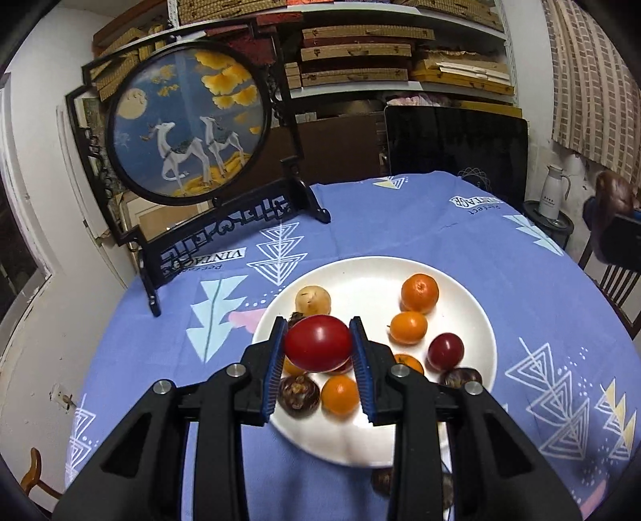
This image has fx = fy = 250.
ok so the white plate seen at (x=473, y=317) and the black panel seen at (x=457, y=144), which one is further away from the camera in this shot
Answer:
black panel
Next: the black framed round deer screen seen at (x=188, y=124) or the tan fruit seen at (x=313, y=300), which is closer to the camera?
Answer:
tan fruit
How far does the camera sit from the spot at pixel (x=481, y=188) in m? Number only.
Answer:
1.090
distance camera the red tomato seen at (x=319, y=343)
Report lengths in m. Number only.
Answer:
0.101
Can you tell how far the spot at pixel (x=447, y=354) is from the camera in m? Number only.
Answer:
0.194
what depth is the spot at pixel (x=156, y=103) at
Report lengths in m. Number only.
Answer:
0.271
